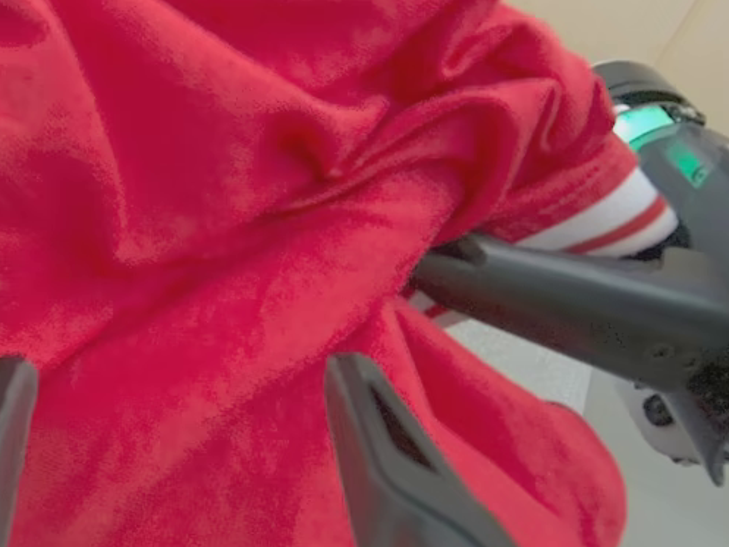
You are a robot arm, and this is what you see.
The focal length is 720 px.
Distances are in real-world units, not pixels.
**Please estimate how far the spot at (x=367, y=390) lies from the spot at (x=453, y=387). Tell me briefly.**
Straight line: 48 millimetres.

**Between the spot at (x=257, y=509) and the spot at (x=580, y=448), what's closest to the camera? Answer in a sentence.**
The spot at (x=257, y=509) is nearer the lens.

**How far off is the spot at (x=398, y=251) from the spot at (x=128, y=314)? Tell me briefly.**
roughly 51 millimetres

**What's the distance to the spot at (x=288, y=226) from the camera position? Answer in a sentence.**
I'd say 134 millimetres.

**Is the spot at (x=398, y=251) less than 90 millimetres away from where the picture was taken? Write 1 for yes and 0 for no.**
0

**I want to know how far the spot at (x=367, y=390) is from the camera. Tell me briefly.**
Depth: 101 millimetres.

**The spot at (x=128, y=314) or the spot at (x=453, y=387): which one is nearer the camera? Tell me briefly.**
Going with the spot at (x=128, y=314).

